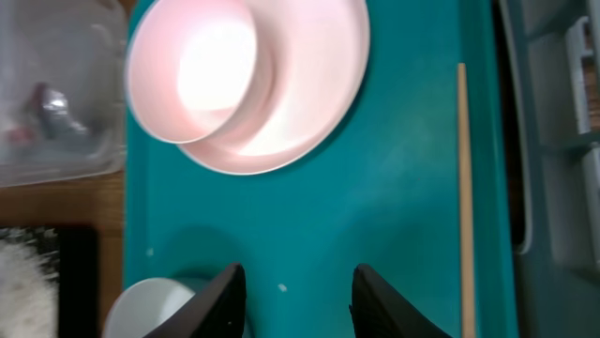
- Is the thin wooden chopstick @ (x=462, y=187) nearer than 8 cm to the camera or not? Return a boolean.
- False
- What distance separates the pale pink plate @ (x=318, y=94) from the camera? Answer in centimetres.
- 22.3 cm or so.
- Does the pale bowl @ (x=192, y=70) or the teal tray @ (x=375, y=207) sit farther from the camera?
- It would be the pale bowl.
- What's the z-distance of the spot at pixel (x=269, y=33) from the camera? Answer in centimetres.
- 24.5 cm.
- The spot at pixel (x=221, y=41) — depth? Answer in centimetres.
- About 25.3 cm from the camera.
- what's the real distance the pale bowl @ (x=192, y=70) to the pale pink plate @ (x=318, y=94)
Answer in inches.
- Roughly 4.6 in.
